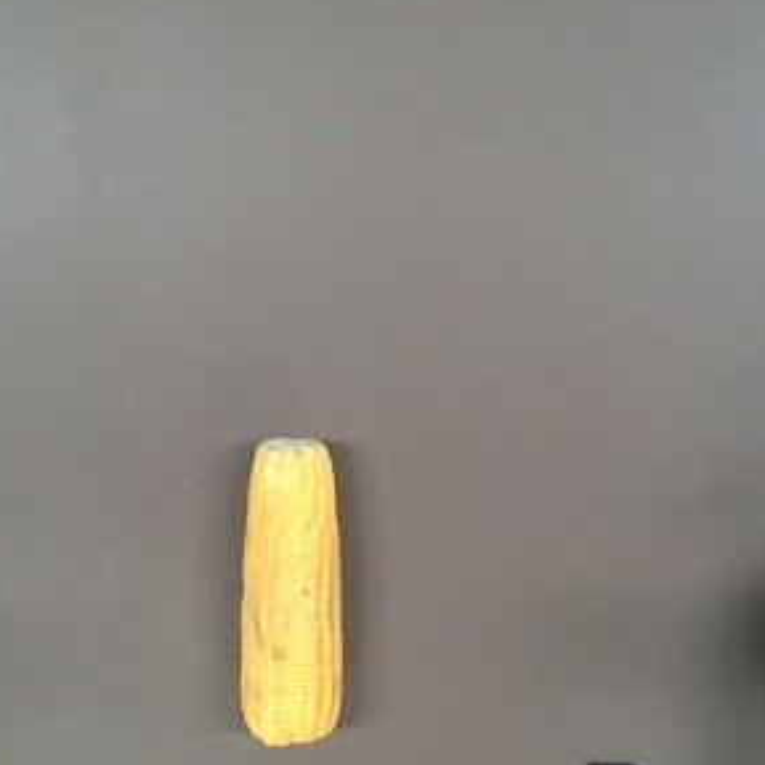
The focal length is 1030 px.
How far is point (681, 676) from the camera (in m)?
0.553
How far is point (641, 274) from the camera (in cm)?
52.0
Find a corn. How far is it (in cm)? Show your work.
Location: (290, 556)
Edge pixels: (292, 439), (292, 742)
Size in the image = 742 − 439 = 303 px
True size ≈ 15.5 cm
Depth = focal length × true size / size in the image = 1030 × 15.5 / 303 = 52.7 cm
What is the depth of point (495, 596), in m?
0.548
